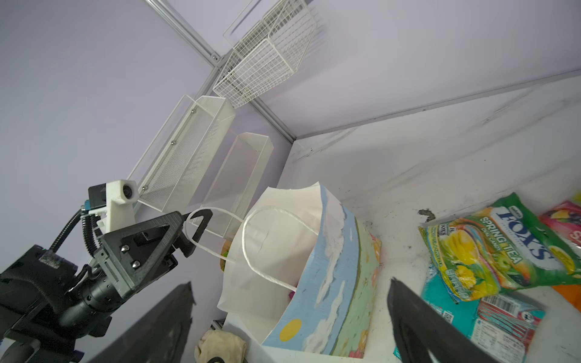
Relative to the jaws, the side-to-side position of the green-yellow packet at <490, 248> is 0.303 meters to the right.
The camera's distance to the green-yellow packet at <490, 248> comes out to 0.304 meters.
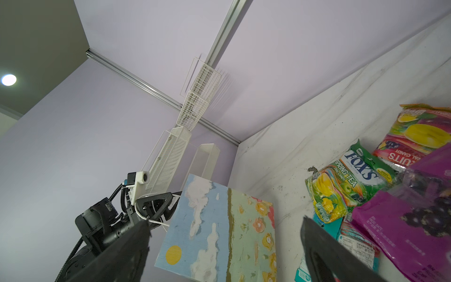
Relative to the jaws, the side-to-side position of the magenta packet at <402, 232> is 0.210 meters to the right.
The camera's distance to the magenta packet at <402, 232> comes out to 0.185 meters.
